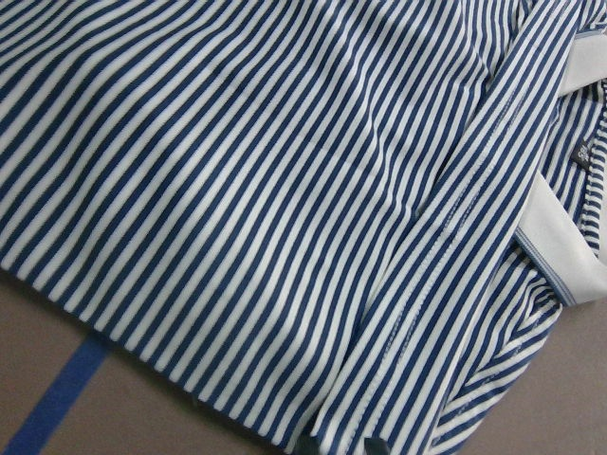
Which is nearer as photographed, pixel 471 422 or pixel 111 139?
pixel 111 139

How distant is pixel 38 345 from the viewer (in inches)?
6.10

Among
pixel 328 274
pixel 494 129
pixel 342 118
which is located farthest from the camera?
pixel 494 129

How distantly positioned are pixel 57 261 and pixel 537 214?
22.2 cm

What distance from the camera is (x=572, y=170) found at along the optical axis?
0.255 metres

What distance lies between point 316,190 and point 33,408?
0.440 ft

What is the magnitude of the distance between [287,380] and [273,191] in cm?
7.8

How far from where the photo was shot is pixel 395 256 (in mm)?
202

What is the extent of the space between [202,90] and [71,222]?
0.250 feet

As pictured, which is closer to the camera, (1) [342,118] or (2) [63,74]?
(2) [63,74]

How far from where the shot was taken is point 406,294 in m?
0.194

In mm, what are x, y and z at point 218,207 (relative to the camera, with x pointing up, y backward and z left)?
(8, -174, 34)

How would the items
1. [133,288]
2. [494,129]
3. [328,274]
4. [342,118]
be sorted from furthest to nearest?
[494,129], [342,118], [328,274], [133,288]

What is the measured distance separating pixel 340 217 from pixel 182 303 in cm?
7.7

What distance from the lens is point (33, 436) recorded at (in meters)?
0.147

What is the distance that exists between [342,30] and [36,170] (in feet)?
0.509

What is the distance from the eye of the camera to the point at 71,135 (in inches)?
6.57

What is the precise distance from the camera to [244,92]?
0.651 feet

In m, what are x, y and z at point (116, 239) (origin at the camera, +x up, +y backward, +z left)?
(-0.005, -0.162, 0.070)

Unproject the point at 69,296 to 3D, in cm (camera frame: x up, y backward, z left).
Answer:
(-2.5, -15.9, 8.5)

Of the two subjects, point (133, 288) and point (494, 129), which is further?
point (494, 129)

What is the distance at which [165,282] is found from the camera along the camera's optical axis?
164mm

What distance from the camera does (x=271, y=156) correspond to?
194 mm
